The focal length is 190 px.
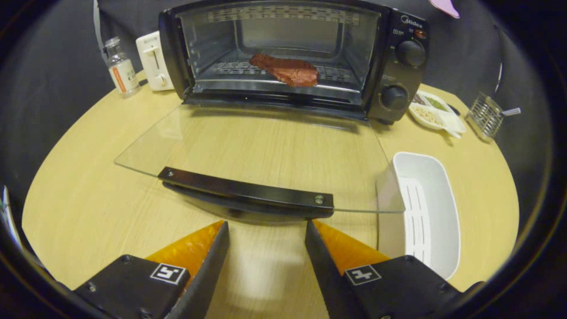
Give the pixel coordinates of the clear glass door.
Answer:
[265,150]

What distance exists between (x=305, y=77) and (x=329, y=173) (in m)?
0.141

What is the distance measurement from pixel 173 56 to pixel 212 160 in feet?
0.621

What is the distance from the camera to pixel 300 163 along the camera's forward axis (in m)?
0.215

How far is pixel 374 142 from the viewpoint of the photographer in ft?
0.807

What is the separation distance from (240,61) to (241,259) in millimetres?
369

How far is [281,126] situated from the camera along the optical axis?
0.265m

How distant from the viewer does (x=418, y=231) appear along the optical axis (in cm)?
13.7

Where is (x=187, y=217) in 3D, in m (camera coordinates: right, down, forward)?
(-0.091, 0.066, 0.158)

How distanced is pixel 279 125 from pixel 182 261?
0.229 metres

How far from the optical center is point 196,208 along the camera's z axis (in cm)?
16.6

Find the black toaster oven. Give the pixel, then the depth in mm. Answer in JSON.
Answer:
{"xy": [395, 62], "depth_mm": 170}

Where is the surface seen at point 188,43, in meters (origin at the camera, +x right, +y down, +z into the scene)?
(-0.141, -0.200, 0.204)

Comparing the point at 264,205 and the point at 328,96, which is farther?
the point at 328,96

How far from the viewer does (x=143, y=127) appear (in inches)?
10.20

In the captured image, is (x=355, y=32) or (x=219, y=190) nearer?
(x=219, y=190)

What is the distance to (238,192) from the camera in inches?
5.41

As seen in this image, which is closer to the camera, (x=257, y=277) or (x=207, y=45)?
(x=257, y=277)

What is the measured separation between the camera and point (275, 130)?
0.259 m
